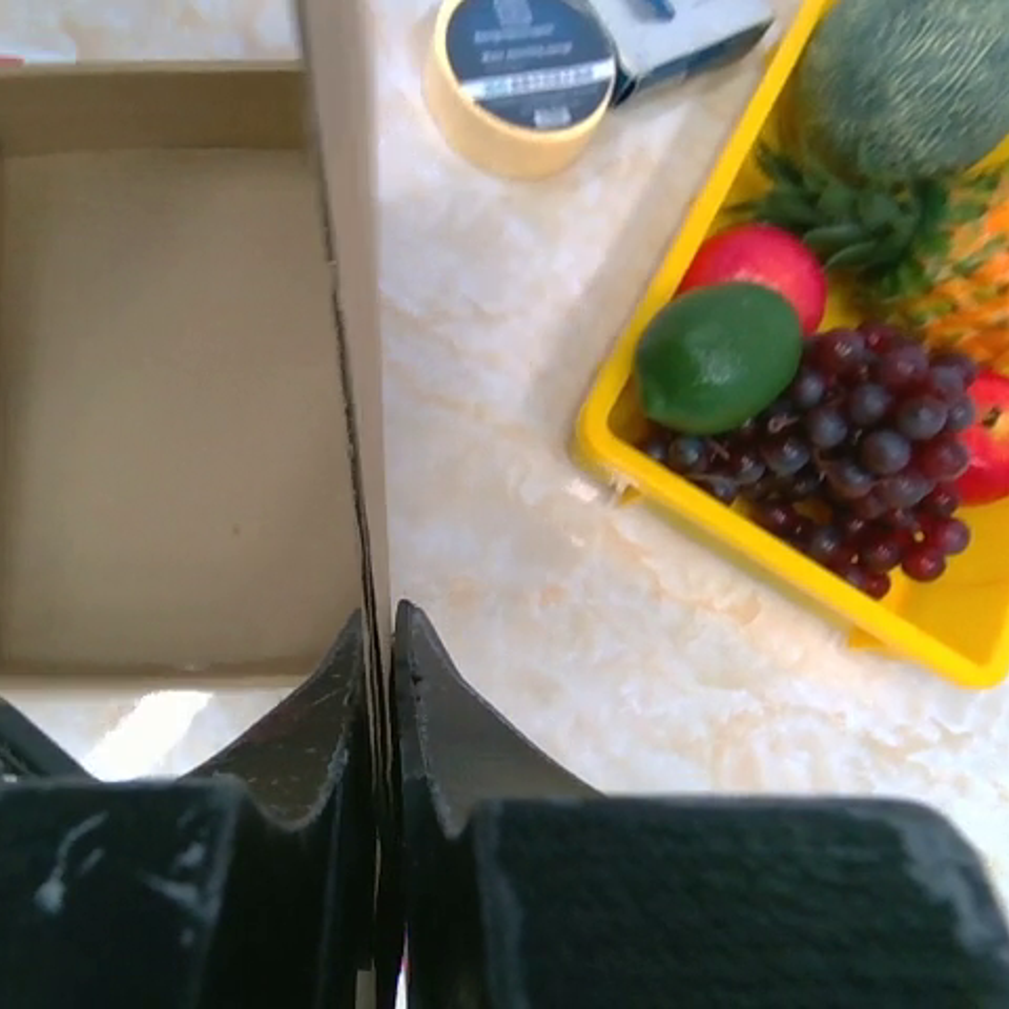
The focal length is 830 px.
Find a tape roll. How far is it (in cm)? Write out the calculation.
Location: (522, 72)
Edge pixels: (425, 89), (612, 89)
Size in the image = 612 - 425 = 187 px
True size ≈ 10.3 cm
Distance from the camera = focal length * true size / size in the image = 830 * 10.3 / 187 = 45.7 cm
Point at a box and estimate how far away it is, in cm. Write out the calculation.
Location: (148, 482)
Edge pixels: (126, 66), (147, 683)
Size in the image = sqrt((147 - 126)^2 + (683 - 66)^2) = 617 px
True size ≈ 26.7 cm
Distance from the camera = focal length * true size / size in the image = 830 * 26.7 / 617 = 35.9 cm
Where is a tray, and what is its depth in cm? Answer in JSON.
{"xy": [955, 625], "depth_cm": 42.9}
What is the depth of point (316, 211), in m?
0.404
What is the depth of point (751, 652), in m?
0.443
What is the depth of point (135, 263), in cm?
39.9
